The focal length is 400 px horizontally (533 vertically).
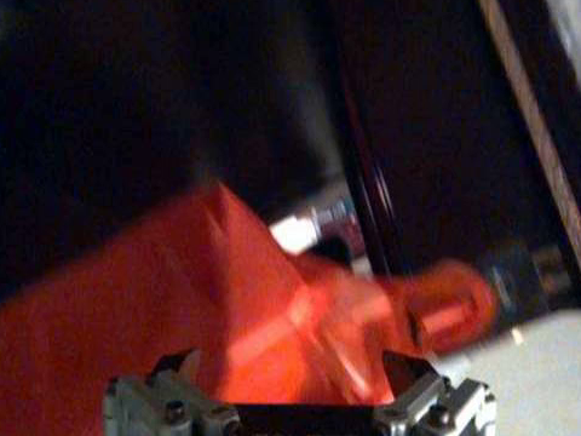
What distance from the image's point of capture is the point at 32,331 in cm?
39.9

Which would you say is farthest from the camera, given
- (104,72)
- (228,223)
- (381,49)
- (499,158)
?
(104,72)

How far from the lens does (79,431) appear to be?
13.59 inches

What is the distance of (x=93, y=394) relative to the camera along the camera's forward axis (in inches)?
14.07

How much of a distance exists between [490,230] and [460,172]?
5.1cm

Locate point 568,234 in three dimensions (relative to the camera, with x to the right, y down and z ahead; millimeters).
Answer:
(244, 11, 356)

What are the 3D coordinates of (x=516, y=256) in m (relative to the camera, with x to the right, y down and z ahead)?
(0.210, 0.027, 0.374)

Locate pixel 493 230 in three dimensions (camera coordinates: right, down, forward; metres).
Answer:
(0.193, 0.009, 0.382)

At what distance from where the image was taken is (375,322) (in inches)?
13.51

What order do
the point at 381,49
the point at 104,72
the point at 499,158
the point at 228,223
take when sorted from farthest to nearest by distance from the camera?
1. the point at 104,72
2. the point at 381,49
3. the point at 499,158
4. the point at 228,223

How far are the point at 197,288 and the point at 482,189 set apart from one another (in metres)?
0.280

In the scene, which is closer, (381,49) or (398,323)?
(398,323)

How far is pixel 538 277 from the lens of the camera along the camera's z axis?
1.197ft

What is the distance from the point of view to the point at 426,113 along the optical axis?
0.415 metres

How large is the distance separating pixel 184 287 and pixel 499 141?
1.046 ft

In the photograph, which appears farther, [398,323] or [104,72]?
[104,72]

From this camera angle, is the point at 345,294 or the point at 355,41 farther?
the point at 355,41

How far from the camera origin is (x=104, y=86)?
0.477 metres

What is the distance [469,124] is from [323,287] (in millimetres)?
202

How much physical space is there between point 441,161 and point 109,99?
0.387m

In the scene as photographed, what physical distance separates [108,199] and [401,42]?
1.190ft

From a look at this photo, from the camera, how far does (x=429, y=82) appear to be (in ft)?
1.372

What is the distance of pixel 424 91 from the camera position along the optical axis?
0.418 meters
